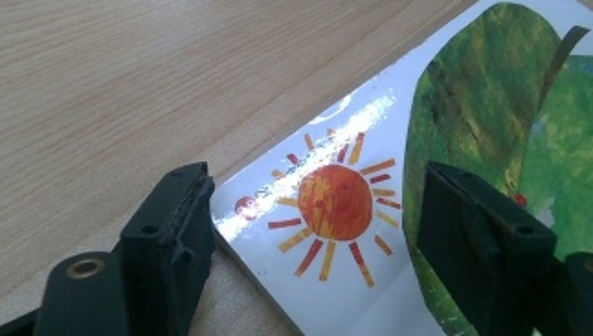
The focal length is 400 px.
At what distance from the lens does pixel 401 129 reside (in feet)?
0.411

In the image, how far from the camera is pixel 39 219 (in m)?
0.108

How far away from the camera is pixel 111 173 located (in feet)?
0.387

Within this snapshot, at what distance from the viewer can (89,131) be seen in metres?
0.123

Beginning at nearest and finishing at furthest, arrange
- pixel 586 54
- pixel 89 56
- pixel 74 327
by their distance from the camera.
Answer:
pixel 74 327, pixel 89 56, pixel 586 54

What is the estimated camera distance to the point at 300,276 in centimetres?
10.9

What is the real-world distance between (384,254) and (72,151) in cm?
9.6

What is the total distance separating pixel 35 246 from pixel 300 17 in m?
0.126

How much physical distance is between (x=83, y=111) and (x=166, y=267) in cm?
8.3

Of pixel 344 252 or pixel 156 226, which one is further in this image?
pixel 344 252

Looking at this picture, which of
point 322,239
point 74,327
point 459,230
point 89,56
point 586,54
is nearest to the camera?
point 74,327

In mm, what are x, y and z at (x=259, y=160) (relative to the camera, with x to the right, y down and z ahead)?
(-12, -2, 124)

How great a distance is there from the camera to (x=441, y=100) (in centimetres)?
13.9

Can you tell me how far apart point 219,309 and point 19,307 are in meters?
0.051

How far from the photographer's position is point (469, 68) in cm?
15.8

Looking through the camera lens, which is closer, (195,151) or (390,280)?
(390,280)

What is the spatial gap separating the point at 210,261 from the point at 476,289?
0.068 meters

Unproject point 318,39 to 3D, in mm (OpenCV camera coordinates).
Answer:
(9, -52, 161)

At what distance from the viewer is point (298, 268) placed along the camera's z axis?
110 mm

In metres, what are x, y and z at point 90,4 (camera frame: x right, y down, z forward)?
(-0.078, -0.062, 0.146)

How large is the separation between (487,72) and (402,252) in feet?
0.314

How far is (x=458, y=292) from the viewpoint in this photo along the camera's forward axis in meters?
0.083

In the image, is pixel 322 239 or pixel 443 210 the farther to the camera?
pixel 322 239
